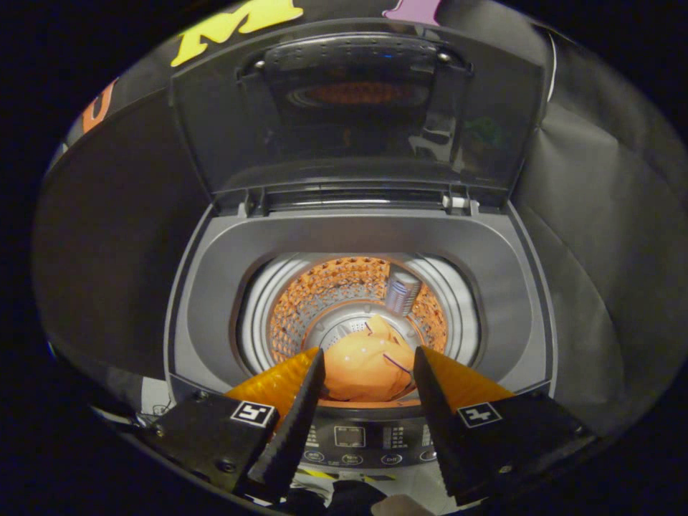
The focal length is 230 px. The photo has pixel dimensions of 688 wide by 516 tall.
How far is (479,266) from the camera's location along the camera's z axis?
0.798 ft

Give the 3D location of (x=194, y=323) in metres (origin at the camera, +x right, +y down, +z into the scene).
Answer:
(-0.159, 0.075, 0.193)

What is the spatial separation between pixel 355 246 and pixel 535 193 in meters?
0.519

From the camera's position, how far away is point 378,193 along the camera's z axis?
0.250 meters

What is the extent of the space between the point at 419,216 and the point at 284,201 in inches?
6.21

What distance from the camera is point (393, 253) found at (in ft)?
1.004

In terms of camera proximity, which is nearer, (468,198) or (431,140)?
(431,140)

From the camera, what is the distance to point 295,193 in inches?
10.05

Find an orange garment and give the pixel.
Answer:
(365, 365)

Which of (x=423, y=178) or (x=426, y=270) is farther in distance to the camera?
(x=426, y=270)

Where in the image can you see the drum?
(332, 294)

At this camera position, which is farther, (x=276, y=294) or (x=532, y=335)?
(x=276, y=294)

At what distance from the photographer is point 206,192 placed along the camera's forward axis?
24.5cm

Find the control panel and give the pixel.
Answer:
(350, 437)

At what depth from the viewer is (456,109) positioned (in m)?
0.163

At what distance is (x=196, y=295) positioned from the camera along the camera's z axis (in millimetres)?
210

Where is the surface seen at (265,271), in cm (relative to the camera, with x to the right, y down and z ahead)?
(-10.9, 2.2, 30.7)

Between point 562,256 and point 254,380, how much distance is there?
669 mm

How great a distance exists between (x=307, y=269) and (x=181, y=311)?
0.183 metres

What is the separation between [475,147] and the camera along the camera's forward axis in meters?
0.197

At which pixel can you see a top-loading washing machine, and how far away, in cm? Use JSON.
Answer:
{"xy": [211, 287], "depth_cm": 23.3}

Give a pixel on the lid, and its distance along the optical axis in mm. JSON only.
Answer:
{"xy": [354, 107], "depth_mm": 177}
